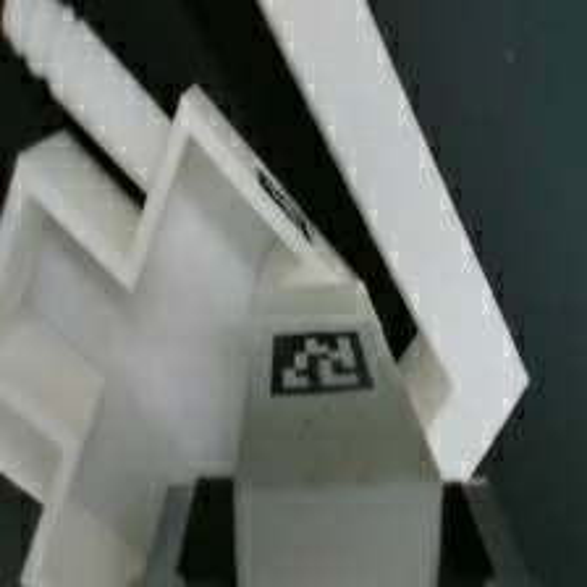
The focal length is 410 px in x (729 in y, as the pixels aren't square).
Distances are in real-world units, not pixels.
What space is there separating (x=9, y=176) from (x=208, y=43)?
7.0 centimetres

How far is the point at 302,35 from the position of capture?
0.366ft

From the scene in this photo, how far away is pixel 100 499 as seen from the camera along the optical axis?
0.159 metres

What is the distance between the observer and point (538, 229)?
163 millimetres

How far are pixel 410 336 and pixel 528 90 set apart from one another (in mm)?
66

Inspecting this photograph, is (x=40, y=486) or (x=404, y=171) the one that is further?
(x=40, y=486)

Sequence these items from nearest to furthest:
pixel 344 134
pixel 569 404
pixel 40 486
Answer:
1. pixel 344 134
2. pixel 40 486
3. pixel 569 404

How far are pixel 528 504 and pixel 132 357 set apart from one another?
0.172 meters

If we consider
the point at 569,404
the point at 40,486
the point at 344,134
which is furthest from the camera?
the point at 569,404

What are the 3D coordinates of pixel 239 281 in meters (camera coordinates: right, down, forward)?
(-0.021, -0.001, 0.151)

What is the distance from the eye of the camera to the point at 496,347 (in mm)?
137

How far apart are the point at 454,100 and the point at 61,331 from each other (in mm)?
147

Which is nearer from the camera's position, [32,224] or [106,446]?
[32,224]

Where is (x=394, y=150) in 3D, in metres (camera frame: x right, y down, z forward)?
(0.028, -0.022, 0.120)

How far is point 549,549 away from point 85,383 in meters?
0.204

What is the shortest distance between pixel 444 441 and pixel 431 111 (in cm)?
6.6

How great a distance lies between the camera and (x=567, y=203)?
163 millimetres

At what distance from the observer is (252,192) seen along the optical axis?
12.8cm

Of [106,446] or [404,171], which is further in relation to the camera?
[106,446]

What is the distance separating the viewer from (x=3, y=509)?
156mm

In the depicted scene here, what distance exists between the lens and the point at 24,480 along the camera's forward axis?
0.463 feet

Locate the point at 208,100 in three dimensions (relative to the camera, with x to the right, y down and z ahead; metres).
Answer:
(-0.029, -0.035, 0.137)

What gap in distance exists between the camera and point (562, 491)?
188 mm
